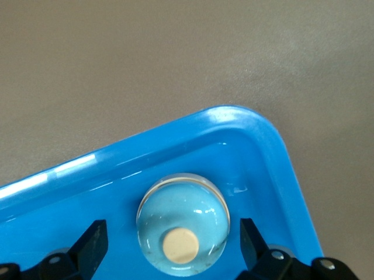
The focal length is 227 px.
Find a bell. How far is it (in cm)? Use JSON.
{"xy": [182, 224], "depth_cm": 12.9}
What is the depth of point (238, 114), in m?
0.130
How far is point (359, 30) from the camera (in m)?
0.159
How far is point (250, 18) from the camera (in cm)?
16.0
